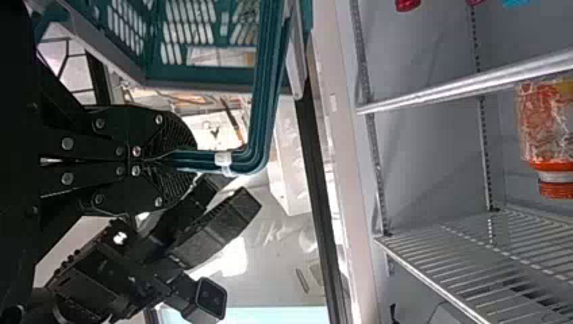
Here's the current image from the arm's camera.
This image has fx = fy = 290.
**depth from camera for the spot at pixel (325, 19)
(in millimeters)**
The camera is 606 mm from the spot at pixel (325, 19).

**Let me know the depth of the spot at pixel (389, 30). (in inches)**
Approximately 24.7 in.

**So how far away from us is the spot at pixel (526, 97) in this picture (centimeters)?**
Estimated at 30.0 cm.

